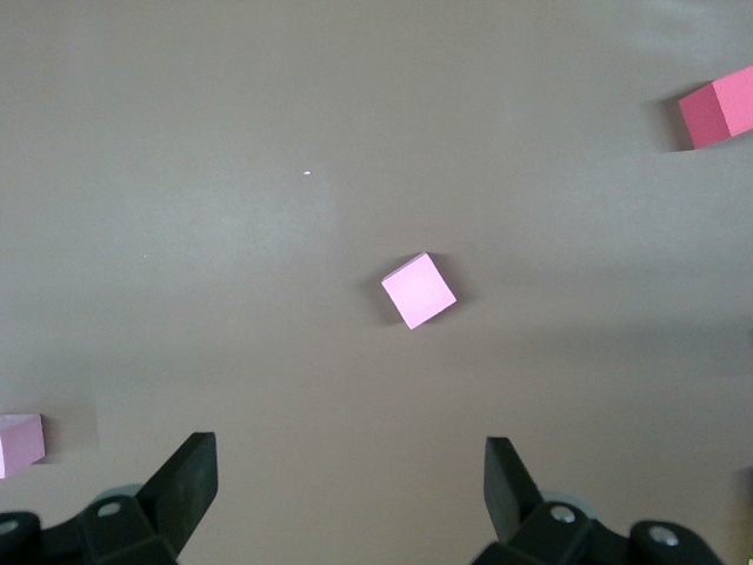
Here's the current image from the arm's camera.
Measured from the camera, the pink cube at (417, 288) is 49.9 centimetres away.
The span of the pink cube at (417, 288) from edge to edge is 5.8 centimetres.
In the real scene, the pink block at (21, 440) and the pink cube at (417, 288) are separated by 54.6 centimetres, point to point.
